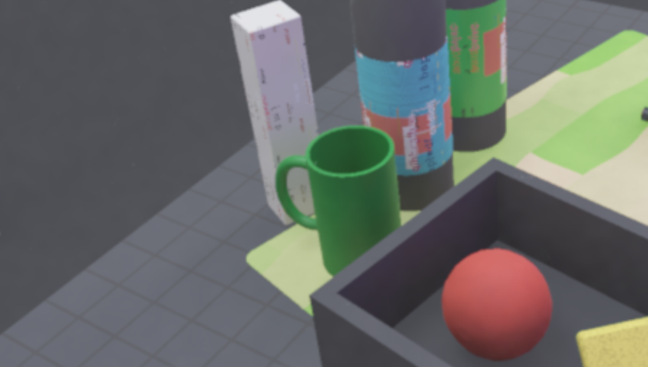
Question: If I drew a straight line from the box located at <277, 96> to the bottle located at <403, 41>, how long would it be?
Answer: roughly 11 centimeters

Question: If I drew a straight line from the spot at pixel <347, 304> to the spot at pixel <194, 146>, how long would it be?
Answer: roughly 166 centimeters

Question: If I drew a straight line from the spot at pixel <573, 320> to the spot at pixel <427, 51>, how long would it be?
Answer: roughly 23 centimeters

